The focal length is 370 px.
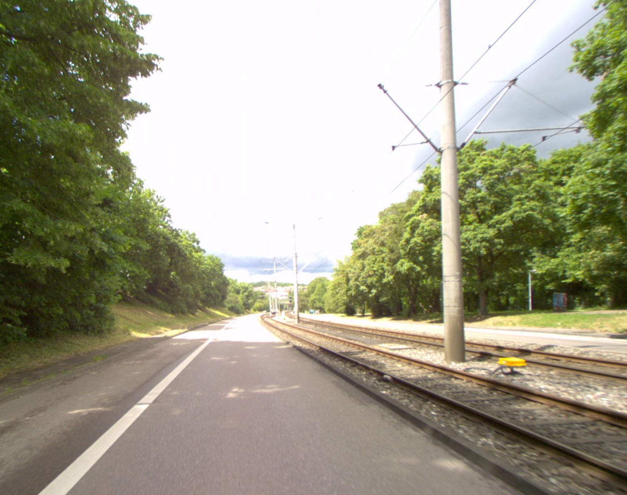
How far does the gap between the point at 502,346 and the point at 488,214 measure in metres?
19.0

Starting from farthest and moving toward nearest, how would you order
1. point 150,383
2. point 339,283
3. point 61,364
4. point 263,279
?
point 263,279 → point 339,283 → point 61,364 → point 150,383

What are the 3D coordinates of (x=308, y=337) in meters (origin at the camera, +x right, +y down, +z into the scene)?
(-0.41, 5.44, 22.60)

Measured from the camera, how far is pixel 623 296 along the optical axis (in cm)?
3399

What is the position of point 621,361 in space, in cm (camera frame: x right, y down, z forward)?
(718, 285, 1036)

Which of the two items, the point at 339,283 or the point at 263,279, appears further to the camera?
the point at 263,279

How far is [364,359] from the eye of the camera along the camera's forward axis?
41.0ft

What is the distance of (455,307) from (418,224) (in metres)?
19.9

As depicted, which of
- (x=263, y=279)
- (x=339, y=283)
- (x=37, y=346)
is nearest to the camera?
(x=37, y=346)

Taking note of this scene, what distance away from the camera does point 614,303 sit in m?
35.9

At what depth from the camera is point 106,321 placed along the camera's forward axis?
19445 millimetres

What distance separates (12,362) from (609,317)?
1064 inches

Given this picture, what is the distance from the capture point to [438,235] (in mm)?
31019

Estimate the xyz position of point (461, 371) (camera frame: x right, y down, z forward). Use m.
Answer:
(3.54, 3.13, 9.82)

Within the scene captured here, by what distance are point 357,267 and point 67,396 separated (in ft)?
136

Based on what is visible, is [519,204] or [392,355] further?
[519,204]

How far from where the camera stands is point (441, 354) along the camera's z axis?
13089 millimetres

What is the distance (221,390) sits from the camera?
7.30 m

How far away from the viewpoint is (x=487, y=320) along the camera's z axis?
2876cm

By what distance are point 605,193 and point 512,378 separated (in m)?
8.26

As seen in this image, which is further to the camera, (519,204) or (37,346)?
(519,204)

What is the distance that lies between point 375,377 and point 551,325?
18.3 m

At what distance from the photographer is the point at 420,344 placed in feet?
48.5
